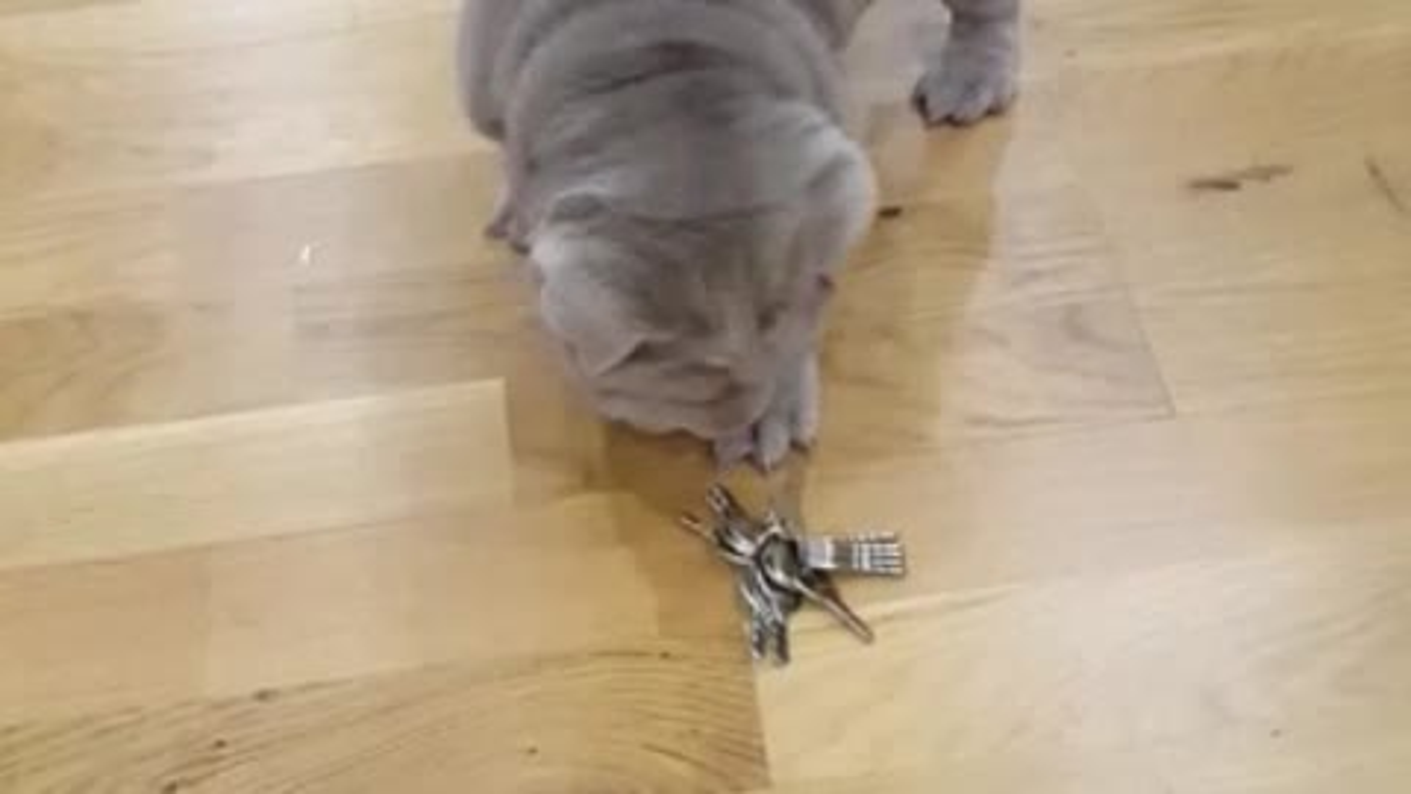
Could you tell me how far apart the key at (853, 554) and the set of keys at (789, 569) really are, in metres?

0.03 m

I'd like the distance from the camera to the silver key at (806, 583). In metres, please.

1.26 m

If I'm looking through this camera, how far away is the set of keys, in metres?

1.26 m

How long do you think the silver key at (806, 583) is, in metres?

0.06 m

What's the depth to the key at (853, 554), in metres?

1.27 m

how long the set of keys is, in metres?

0.10 m

